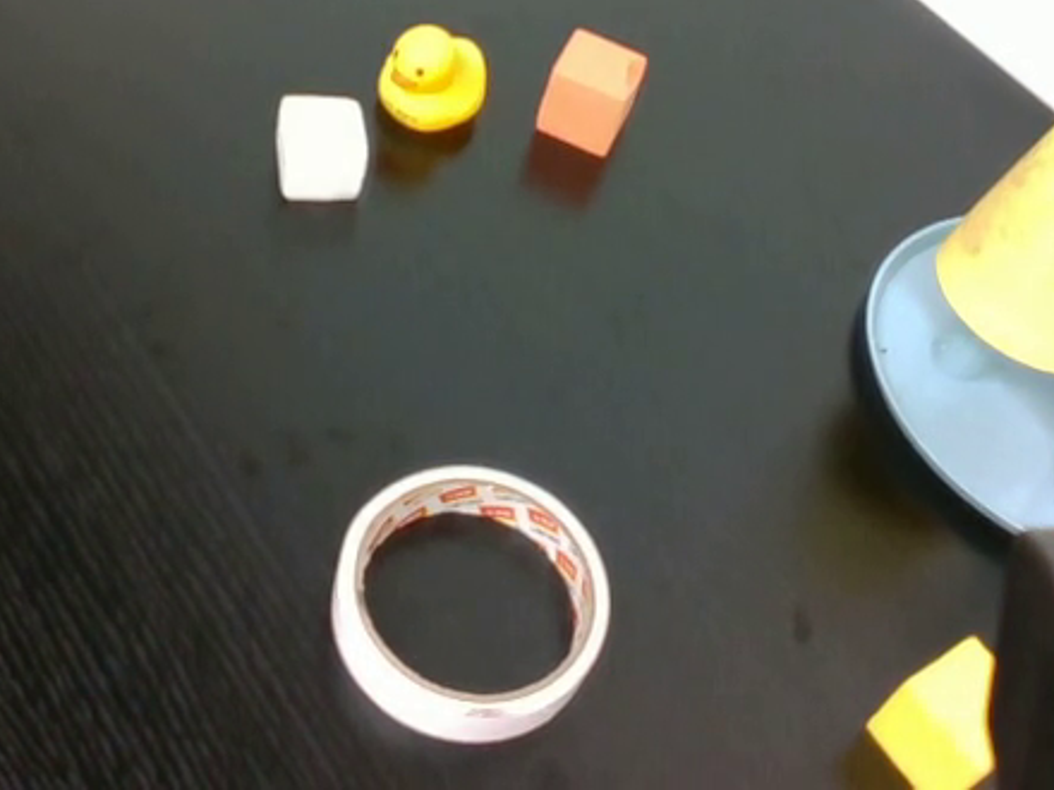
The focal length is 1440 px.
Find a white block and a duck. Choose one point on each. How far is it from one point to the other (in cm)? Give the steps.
White block: at (319, 142), depth ≈ 58.9 cm
Duck: at (434, 70), depth ≈ 61.1 cm
Difference across the image ≈ 5.6 cm
Depth difference = 61.1 - 58.9 = 2.2 cm
Total distance = sqrt(difference across the image^2 + depth difference^2) = sqrt(5.6^2 + 2.2^2) = 6.0 cm
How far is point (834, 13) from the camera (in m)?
0.74
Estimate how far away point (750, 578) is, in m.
0.51
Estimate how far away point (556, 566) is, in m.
0.49
